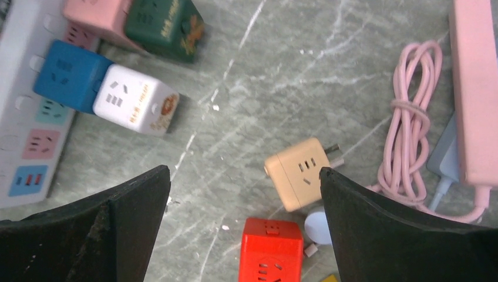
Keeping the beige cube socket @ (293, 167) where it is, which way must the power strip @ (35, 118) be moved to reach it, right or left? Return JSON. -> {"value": "right"}
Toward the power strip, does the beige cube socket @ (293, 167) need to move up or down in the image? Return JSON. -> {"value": "up"}
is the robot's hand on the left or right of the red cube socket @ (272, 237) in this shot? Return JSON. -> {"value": "left"}
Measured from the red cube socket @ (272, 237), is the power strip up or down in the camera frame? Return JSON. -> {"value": "up"}
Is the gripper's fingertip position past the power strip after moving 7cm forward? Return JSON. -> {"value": false}
